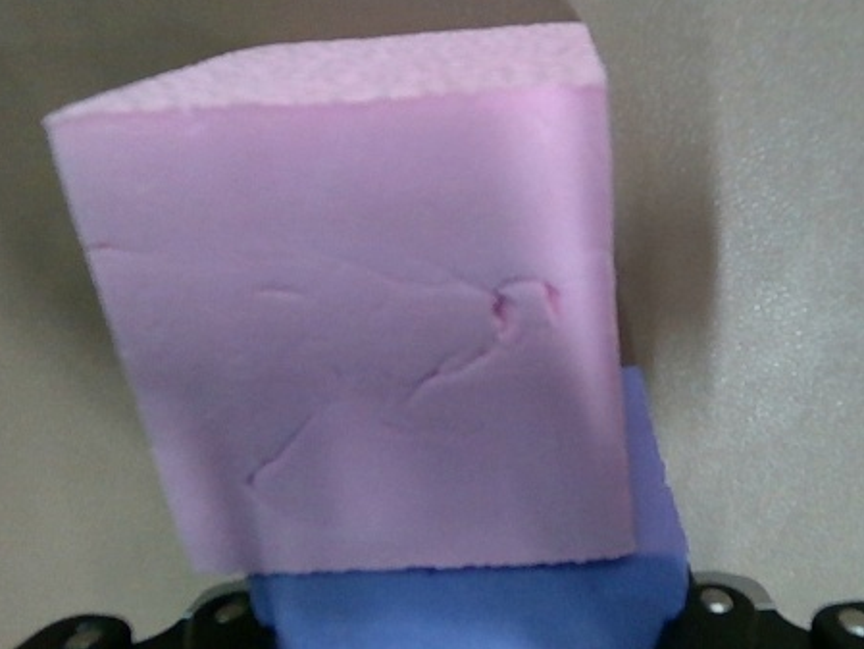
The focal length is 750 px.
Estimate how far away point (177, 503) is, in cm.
10.1
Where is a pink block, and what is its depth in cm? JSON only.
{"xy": [347, 239], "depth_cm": 8.8}
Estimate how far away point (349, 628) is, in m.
0.11
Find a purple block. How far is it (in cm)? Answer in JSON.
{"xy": [466, 640], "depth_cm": 10.7}
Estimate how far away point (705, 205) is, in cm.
14.5
